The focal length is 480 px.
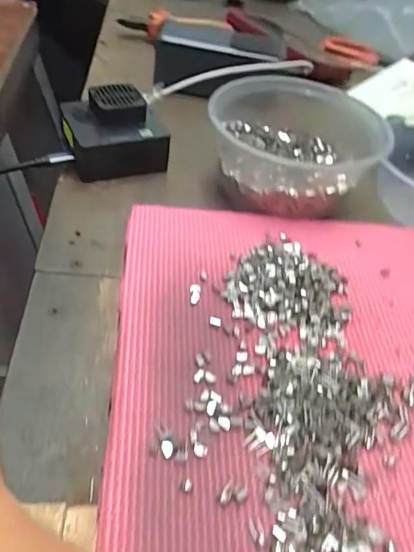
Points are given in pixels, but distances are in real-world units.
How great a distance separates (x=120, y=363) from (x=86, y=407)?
1.21 inches

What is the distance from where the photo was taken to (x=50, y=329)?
0.930ft

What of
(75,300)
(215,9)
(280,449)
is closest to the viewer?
(280,449)

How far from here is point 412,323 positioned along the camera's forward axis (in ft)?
1.04

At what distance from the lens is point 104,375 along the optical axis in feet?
0.88

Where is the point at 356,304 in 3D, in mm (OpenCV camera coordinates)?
(96, 20, 317)

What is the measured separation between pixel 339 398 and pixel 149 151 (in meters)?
0.25

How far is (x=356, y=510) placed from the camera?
0.715 ft

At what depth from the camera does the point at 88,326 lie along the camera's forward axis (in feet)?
0.96

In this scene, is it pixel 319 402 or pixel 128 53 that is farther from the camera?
pixel 128 53

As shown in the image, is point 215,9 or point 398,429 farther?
point 215,9

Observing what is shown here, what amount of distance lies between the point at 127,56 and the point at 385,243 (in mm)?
417

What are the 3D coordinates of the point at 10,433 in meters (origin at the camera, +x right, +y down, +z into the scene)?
(-0.100, 0.081, 0.228)

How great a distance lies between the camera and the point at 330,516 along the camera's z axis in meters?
0.21

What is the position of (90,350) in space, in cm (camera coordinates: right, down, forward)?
(-7.0, 4.5, 27.9)

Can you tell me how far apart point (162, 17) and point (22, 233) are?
347 mm

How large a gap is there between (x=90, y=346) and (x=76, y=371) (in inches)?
0.78

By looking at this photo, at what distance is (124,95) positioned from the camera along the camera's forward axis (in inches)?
16.23

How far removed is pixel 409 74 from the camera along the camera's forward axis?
0.60 meters

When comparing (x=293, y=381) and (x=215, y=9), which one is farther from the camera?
(x=215, y=9)

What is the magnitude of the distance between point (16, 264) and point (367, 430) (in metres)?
0.63

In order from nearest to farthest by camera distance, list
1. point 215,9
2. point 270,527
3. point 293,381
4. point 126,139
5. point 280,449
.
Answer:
point 270,527, point 280,449, point 293,381, point 126,139, point 215,9

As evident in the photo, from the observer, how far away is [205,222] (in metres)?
0.36
